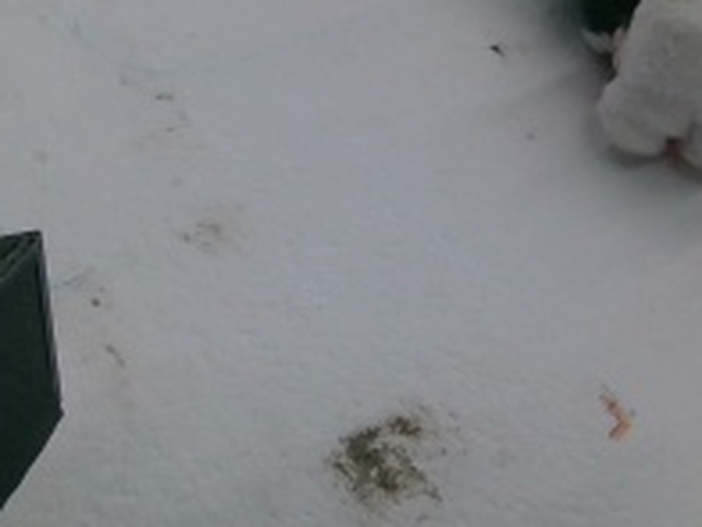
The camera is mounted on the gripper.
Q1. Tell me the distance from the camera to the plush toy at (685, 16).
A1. I'd estimate 20.0 centimeters.

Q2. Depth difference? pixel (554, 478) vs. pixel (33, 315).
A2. My estimate is 7.9 centimeters.

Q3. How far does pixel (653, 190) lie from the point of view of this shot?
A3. I'd say 22.7 centimeters.

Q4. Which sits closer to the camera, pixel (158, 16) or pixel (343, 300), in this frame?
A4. Pixel (343, 300) is nearer.

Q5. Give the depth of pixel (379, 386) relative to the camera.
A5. It's 17.4 centimeters away.

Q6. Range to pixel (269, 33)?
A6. Roughly 25.3 centimeters.

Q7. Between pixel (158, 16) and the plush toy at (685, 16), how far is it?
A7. The distance is about 16.1 centimeters.

